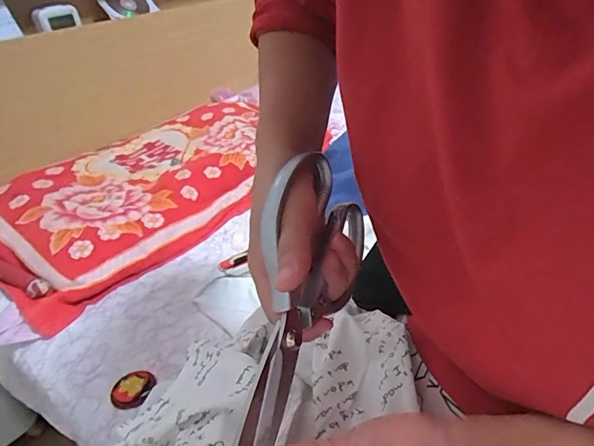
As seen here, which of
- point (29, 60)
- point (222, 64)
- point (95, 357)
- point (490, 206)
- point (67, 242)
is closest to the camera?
point (490, 206)

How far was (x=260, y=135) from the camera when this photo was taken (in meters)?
0.32

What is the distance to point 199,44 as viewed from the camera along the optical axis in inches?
46.38

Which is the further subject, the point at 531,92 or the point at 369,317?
the point at 369,317

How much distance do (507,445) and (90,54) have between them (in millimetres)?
1111

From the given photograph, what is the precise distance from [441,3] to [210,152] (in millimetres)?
805

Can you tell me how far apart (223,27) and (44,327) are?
3.002ft

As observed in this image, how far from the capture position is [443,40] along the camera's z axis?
192 millimetres

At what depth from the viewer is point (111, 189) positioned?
2.735 feet

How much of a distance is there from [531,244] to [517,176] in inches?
1.19

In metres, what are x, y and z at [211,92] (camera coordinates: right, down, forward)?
(-0.222, -0.343, 1.187)

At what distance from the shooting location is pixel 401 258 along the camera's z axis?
0.918 ft

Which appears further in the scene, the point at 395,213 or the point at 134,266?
the point at 134,266

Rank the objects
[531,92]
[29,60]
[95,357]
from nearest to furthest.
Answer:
[531,92], [95,357], [29,60]

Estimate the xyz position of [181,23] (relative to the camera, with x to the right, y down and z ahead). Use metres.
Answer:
(-0.288, -0.502, 1.153)

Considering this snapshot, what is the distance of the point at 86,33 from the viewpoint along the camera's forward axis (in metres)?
1.02

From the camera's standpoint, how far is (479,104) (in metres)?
0.19

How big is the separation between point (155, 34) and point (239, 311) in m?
0.83

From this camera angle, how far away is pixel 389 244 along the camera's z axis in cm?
28.8

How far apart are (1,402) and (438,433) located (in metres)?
0.89

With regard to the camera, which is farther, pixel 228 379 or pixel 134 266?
pixel 134 266

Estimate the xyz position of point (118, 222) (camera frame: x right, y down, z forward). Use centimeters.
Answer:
(-28.6, 0.1, 73.2)

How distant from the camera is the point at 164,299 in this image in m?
0.64
